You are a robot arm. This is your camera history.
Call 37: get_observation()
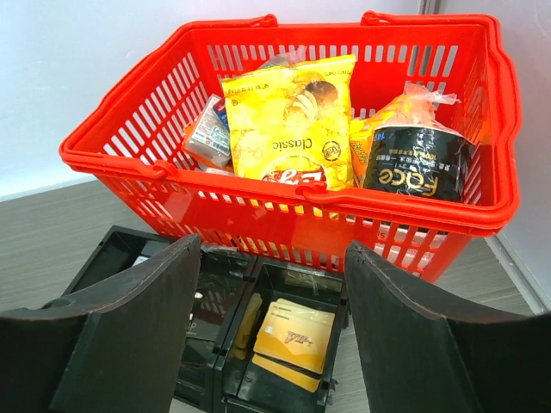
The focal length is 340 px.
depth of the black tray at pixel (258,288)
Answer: About 0.420m.
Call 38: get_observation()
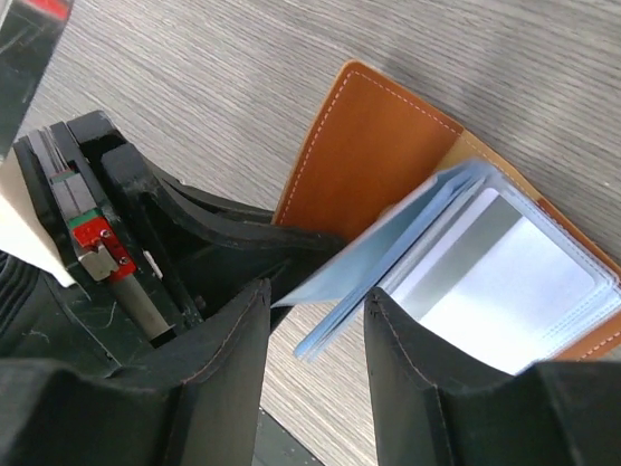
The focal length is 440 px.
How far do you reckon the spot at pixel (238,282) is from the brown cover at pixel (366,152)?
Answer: About 0.075m.
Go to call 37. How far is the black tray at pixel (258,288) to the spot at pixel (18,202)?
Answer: About 0.607m.
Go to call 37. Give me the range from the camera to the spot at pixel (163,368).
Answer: About 0.104m.
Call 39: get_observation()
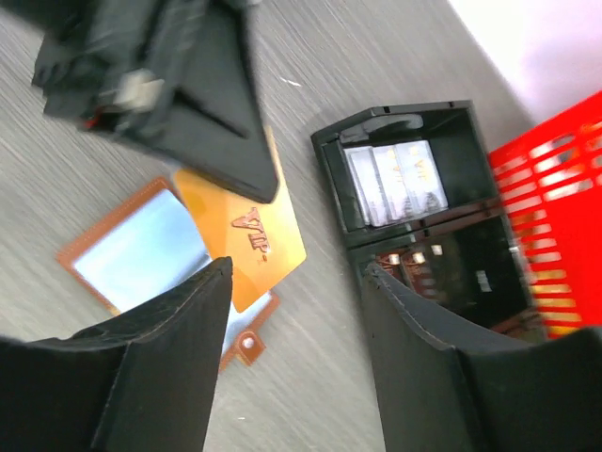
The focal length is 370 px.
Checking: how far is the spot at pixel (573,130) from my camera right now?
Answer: About 0.327m.
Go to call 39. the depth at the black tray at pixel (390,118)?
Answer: About 0.360m.
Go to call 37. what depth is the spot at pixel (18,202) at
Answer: About 0.706m.
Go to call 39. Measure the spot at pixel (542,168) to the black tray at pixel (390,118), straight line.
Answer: About 0.157m.
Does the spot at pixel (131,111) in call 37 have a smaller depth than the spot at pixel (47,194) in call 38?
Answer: No.
